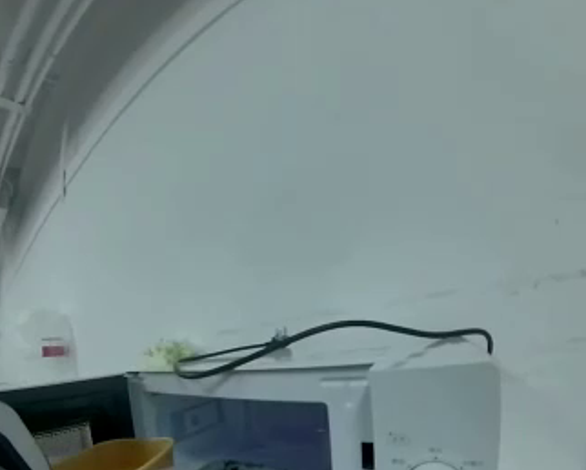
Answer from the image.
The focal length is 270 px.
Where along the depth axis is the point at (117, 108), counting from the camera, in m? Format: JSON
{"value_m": 1.348}

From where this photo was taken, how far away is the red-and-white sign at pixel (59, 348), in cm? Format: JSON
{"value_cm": 110.7}

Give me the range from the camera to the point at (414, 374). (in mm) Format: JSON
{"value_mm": 150}

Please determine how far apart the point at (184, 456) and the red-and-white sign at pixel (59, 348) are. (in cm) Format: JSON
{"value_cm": 138.7}

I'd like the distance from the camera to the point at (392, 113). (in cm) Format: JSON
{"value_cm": 61.0}

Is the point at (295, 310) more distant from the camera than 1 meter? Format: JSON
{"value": false}

